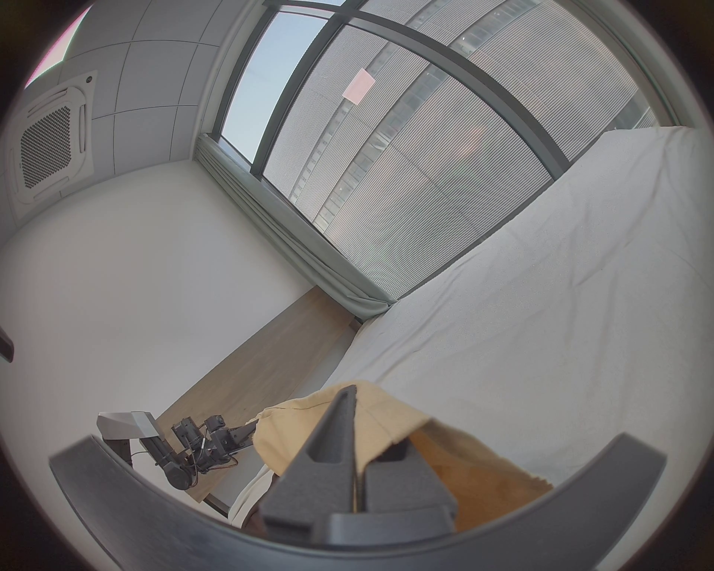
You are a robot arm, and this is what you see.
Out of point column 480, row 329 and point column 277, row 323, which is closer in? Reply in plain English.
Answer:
Point column 480, row 329, I think.
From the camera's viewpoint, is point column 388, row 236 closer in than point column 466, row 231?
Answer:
No
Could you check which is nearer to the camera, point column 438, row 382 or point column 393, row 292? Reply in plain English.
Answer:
Looks like point column 438, row 382.
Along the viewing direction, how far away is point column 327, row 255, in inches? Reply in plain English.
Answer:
Somewhere near 51.9 inches.
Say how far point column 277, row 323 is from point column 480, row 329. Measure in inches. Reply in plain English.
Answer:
Roughly 42.7 inches.
